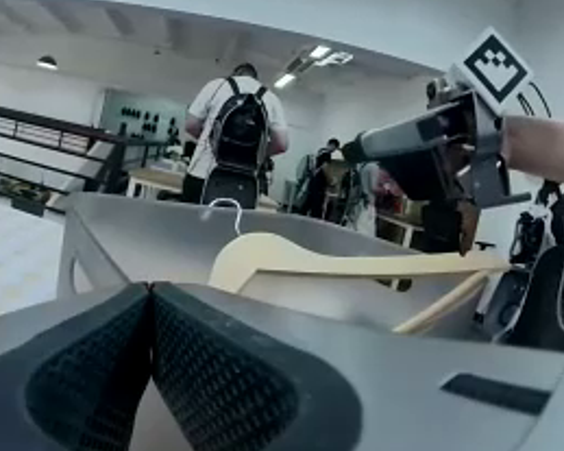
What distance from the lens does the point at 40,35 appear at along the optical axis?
12.535 feet

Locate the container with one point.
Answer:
[101,238]

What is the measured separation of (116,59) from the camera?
4328 millimetres

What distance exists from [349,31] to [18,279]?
11.247 ft

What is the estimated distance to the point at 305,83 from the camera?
5563 millimetres

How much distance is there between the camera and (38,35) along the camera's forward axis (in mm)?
3806

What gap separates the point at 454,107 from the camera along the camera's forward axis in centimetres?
32.4

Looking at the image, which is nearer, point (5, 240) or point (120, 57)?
point (5, 240)

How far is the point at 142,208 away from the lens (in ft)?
1.031

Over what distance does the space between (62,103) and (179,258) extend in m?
5.590

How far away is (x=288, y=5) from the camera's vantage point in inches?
111.55

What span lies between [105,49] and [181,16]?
2.504 m

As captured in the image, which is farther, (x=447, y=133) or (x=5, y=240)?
(x=5, y=240)

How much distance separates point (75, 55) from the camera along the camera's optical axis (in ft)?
13.534

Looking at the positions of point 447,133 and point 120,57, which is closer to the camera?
point 447,133

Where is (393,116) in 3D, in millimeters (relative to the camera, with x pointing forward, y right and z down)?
(5087, 1743, -1542)

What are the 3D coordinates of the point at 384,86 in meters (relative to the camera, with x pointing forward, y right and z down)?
(5.352, 1.777, -2.142)

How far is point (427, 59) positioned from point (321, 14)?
121.6cm
